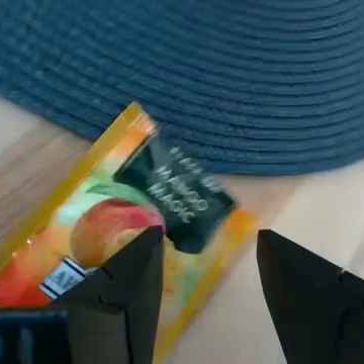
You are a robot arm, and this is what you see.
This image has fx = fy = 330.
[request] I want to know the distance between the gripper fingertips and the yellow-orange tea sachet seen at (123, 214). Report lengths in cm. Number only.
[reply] 3.2
